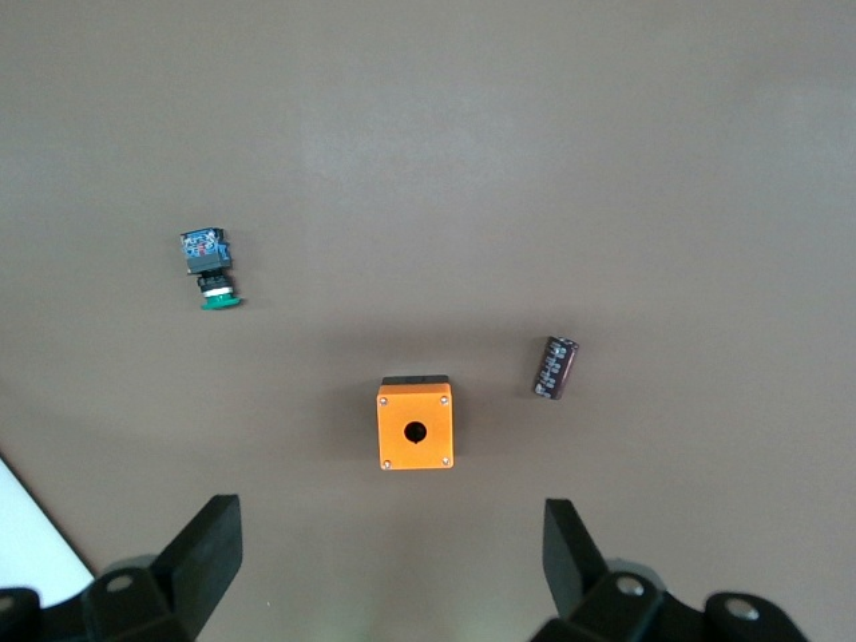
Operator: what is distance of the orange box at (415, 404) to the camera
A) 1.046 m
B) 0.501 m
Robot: B
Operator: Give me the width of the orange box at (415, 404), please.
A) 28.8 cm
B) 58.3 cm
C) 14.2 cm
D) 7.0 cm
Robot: D
